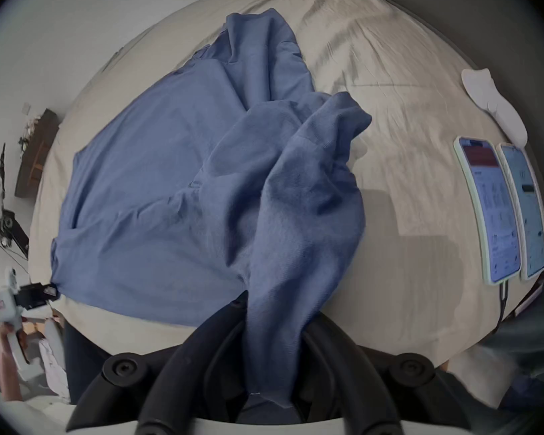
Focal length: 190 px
pixel (371, 215) camera distance (cm): 13.7
distance between pixel (371, 215) and pixel (380, 266) (cm): 4.0
more remote of pixel (191, 155) and pixel (380, 266): pixel (191, 155)
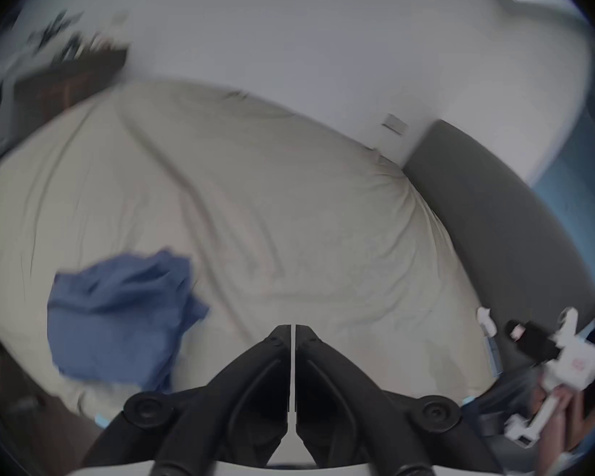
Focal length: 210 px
pixel (255, 125) camera distance (cm): 77.0
distance between pixel (365, 119) and pixel (397, 286) (cm): 118.4
more remote of pixel (397, 286) and pixel (284, 273): pixel (397, 286)
